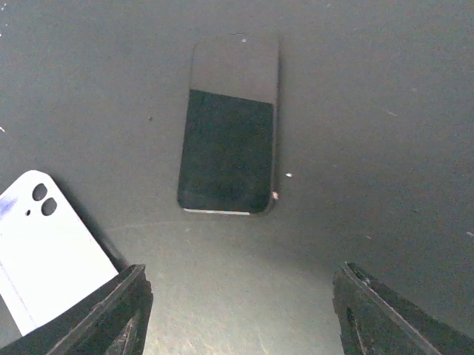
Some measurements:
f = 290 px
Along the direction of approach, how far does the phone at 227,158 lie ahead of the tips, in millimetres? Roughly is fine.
131 mm.
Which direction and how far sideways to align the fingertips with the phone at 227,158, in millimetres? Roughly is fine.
Left: 10 mm.
